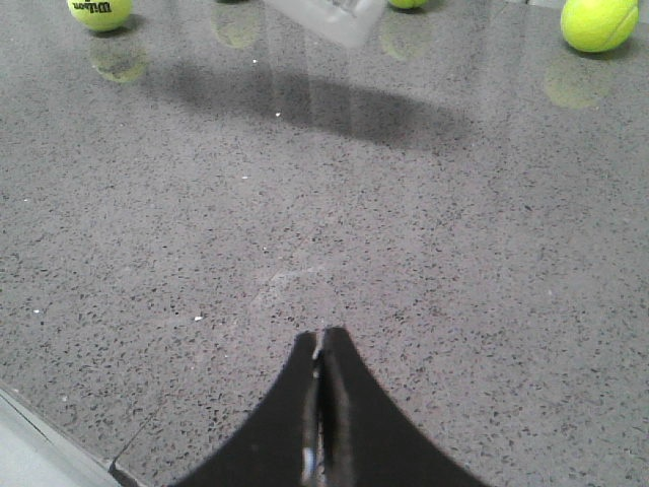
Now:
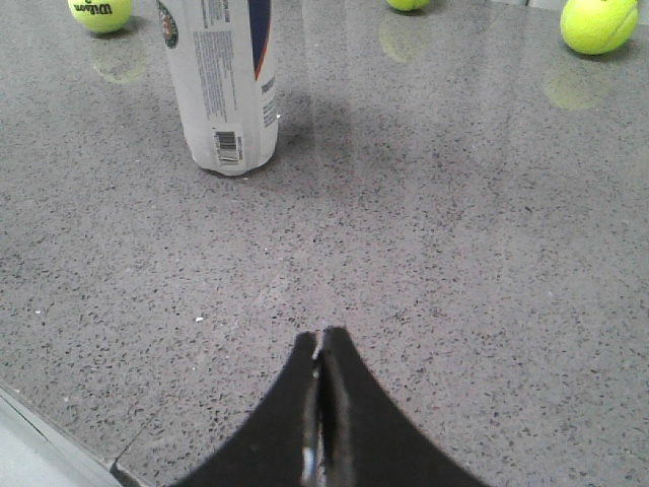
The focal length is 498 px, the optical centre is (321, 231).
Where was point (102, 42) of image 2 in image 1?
[101, 40]
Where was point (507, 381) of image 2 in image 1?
[507, 381]
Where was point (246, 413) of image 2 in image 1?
[245, 412]
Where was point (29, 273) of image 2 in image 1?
[28, 272]
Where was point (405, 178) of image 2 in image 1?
[404, 176]
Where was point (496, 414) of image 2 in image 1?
[495, 413]
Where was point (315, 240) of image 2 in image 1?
[315, 239]
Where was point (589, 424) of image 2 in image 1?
[589, 424]
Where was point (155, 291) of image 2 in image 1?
[154, 290]
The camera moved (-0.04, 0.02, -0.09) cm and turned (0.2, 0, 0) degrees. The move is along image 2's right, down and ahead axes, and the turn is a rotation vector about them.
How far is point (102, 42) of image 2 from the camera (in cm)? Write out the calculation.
Match in image 1: (101, 40)
Lens distortion: small
Corrected for the turn = (101, 40) rotated by (-0.2, 0, 0) degrees = (101, 42)
Shift in x = 101 - 102 = -1 px, too small to triangulate
Depth by eye ≈ 57.4 cm
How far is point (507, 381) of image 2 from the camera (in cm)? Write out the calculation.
Match in image 1: (507, 381)
Lens distortion: small
Corrected for the turn = (507, 381) rotated by (-0.2, 0, 0) degrees = (507, 383)
Shift in y = 383 - 381 = 2 px, too small to triangulate
Depth by eye ≈ 26.2 cm
